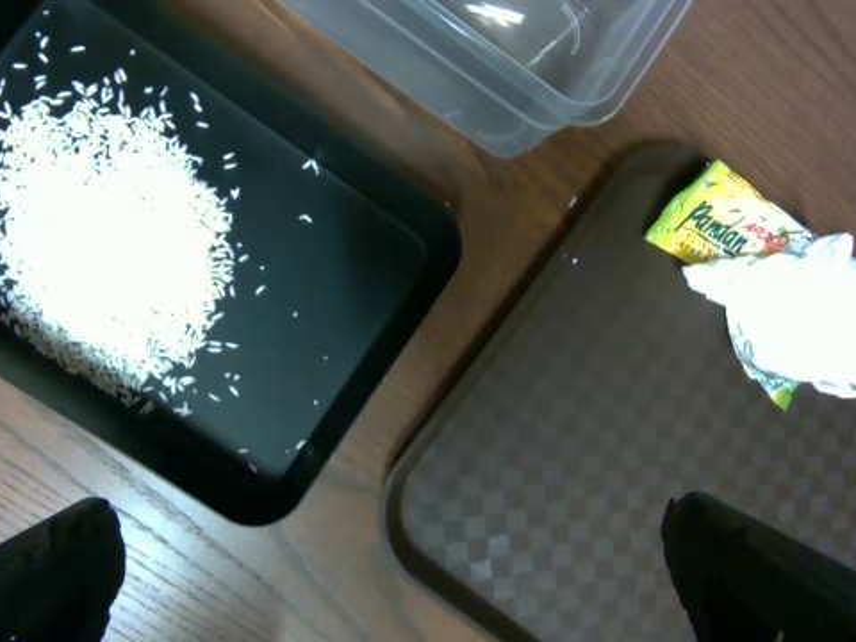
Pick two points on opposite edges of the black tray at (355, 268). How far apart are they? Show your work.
Real span ≈ 20.6 cm
Edges: (15, 384), (233, 58)
Span in the image = √((233 - 15)² + (384 - 58)²) = 392 px
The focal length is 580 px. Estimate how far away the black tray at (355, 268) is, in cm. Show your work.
Distance from the camera = focal length · real span / span in the image = 580 · 20.6 / 392 = 30.5 cm
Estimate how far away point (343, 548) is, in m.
0.32
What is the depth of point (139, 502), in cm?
30.8
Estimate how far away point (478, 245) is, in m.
0.34
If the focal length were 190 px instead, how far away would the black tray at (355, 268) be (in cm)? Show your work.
Distance from the camera = focal length · real span / span in the image = 190 · 20.6 / 392 = 10.0 cm
